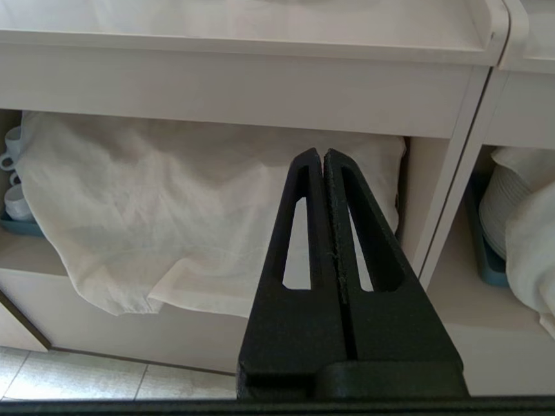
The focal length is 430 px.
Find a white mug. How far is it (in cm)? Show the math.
Pixel: (18, 208)
Edges: (9, 188), (22, 220)
Size in pixels = sqrt((22 - 9)^2 + (220 - 188)^2) = 35 px
Actual size ≈ 6.9 cm
Depth = focal length * actual size / size in pixels = 430 * 6.9 / 35 = 84.8 cm
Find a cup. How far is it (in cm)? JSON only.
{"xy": [6, 160], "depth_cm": 84.5}
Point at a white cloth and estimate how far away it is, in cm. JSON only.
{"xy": [153, 191], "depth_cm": 72.9}
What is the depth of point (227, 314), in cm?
80.4
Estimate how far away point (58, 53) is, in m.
0.441
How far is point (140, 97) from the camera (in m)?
0.472
